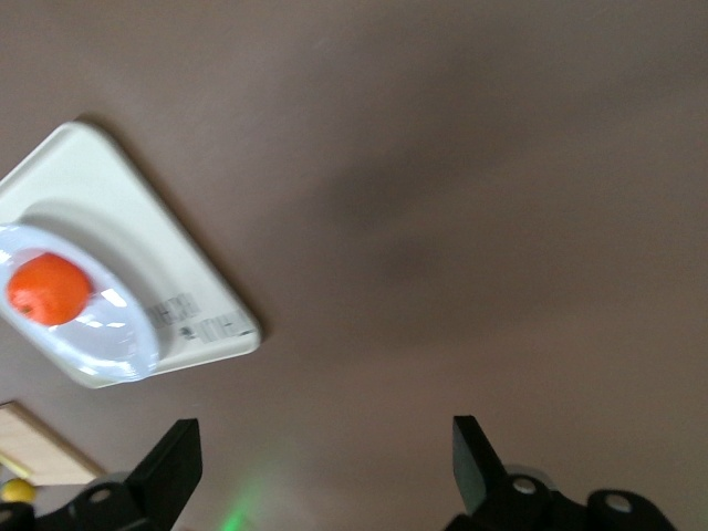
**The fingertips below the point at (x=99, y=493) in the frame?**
No.

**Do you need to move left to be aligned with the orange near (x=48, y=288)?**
Yes.

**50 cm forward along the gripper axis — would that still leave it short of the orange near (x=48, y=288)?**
No.

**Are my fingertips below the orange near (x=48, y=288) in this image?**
Yes.

